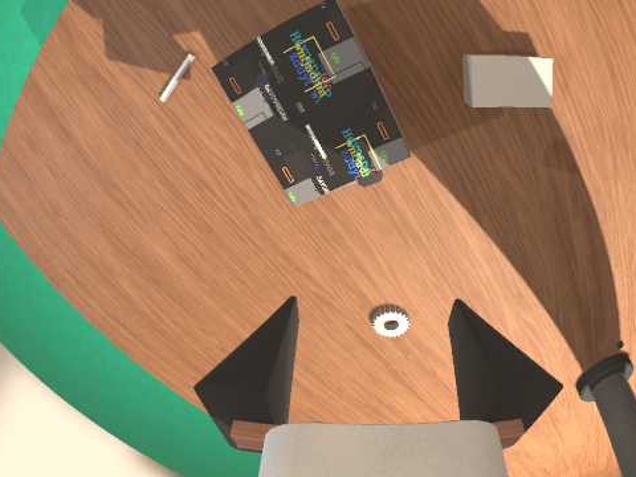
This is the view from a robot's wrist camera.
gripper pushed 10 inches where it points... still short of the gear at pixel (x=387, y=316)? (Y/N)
N

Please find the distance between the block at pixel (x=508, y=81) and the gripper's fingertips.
6.0 inches

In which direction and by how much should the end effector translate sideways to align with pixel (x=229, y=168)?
left 4.0 inches

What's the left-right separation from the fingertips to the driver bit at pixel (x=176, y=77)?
left 5.1 inches

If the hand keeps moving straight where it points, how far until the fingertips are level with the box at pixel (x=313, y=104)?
2.6 inches

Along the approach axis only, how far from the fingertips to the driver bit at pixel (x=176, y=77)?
4.8 inches

